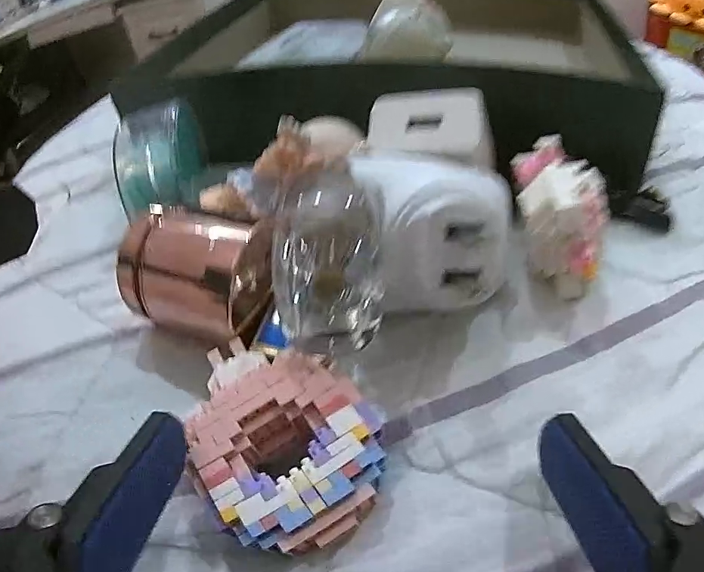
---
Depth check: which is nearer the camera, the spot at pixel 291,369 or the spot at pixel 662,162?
The spot at pixel 291,369.
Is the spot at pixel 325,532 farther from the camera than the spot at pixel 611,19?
No.
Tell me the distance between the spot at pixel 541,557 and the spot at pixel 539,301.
88 millimetres.
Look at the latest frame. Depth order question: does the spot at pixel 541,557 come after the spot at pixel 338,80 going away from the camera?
No.
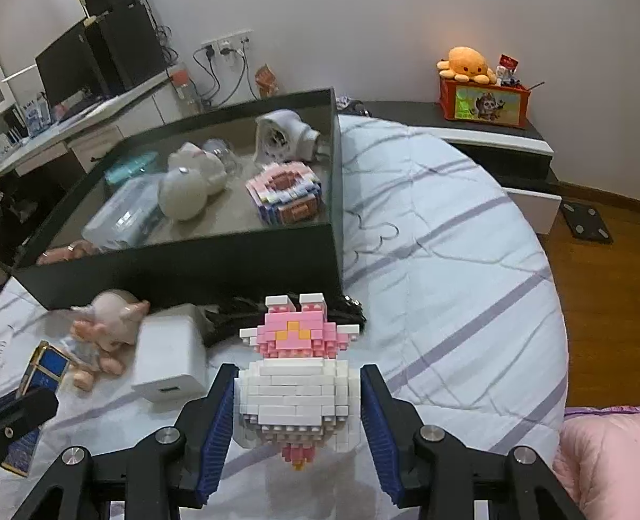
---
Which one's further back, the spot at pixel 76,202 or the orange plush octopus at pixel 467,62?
The orange plush octopus at pixel 467,62.
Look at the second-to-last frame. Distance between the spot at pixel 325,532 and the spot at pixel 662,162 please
234 millimetres.
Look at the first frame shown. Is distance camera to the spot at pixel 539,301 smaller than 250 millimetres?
Yes.
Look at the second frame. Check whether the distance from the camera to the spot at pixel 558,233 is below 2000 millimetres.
Yes.
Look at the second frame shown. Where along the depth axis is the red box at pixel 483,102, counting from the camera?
974 millimetres.
